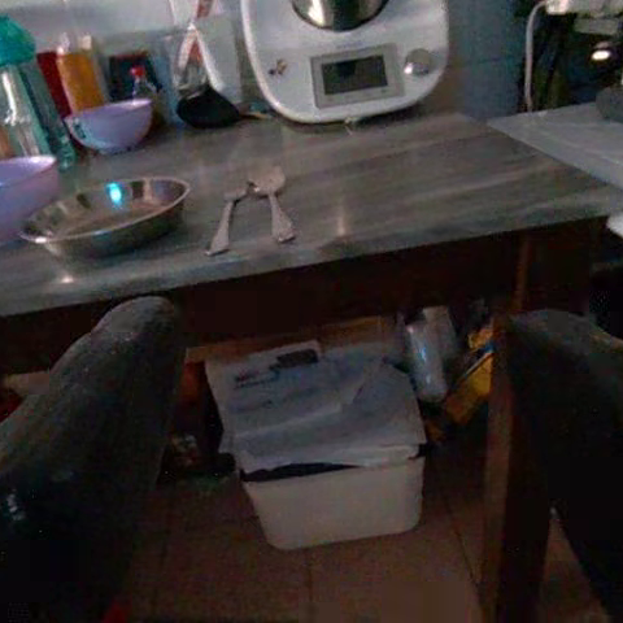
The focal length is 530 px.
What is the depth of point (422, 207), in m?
0.43
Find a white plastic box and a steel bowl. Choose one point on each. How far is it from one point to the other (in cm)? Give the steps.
White plastic box: pixel (357, 502), depth ~ 92.3 cm
Steel bowl: pixel (112, 207), depth ~ 53.3 cm
Offset in the image plane ~ 53.4 cm
Depth offset = 92.3 - 53.3 = 39.0 cm
Straight-line distance = sqrt(offset in the image plane**2 + depth offset**2) = sqrt(53.4**2 + 39.0**2) = 66.1 cm
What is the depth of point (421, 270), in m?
0.42
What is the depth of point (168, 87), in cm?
95.8
